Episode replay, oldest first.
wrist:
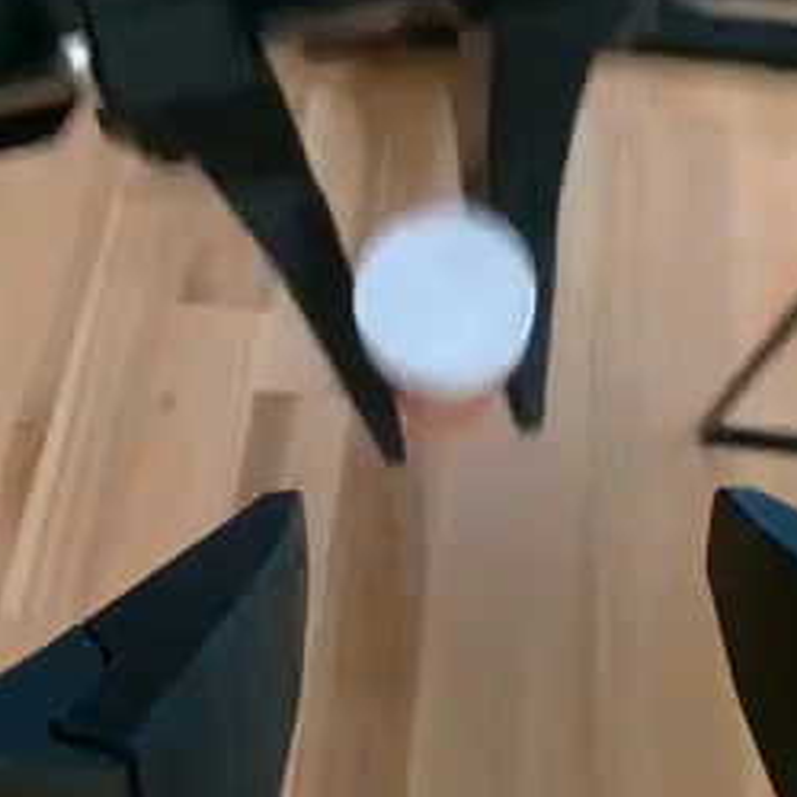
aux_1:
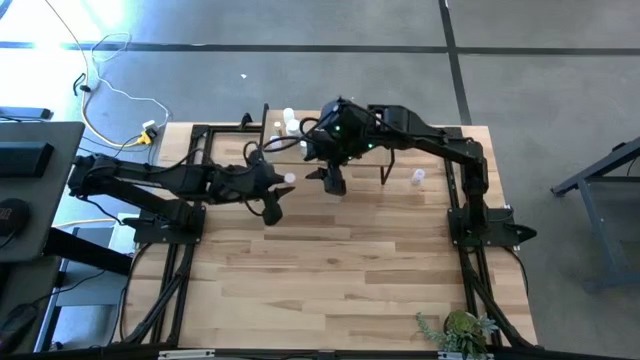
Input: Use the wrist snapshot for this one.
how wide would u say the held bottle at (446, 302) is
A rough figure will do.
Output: Something like 31 mm.
